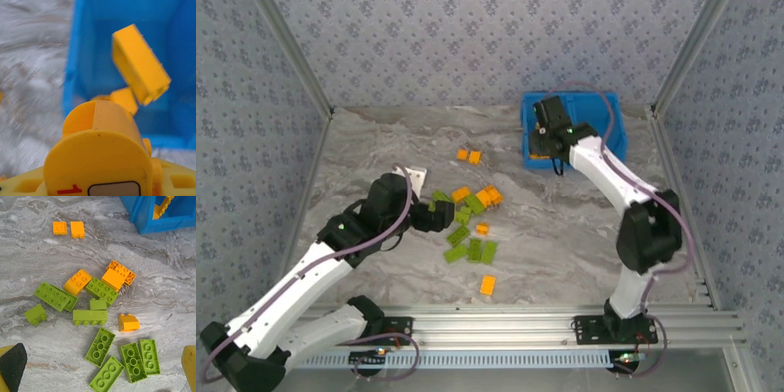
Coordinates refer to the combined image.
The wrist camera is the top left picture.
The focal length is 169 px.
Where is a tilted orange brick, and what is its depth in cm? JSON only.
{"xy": [140, 65], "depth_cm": 21.8}
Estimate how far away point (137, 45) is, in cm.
22.3
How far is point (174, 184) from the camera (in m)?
0.07
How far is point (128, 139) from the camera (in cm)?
5.4
